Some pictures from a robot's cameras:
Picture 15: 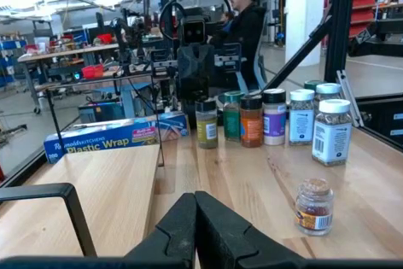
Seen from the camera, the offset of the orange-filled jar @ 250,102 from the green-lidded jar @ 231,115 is 2.6 cm right, 1.8 cm up and 5.4 cm back.
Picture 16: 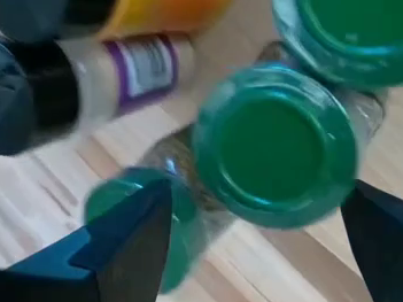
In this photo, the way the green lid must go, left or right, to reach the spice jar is left.
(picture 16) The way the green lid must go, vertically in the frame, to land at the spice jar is up.
